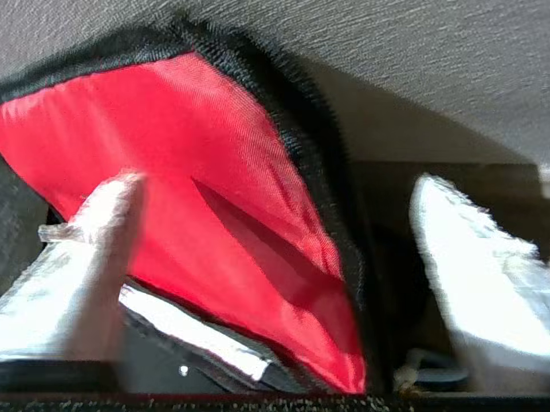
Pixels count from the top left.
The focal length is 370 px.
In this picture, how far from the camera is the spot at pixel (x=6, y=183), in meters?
0.540
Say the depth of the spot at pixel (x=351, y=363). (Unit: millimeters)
160
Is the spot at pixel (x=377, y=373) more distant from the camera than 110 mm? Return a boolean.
true
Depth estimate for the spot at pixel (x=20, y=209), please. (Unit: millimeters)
557
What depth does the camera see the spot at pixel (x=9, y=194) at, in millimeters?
544
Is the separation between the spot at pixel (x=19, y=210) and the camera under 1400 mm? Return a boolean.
true
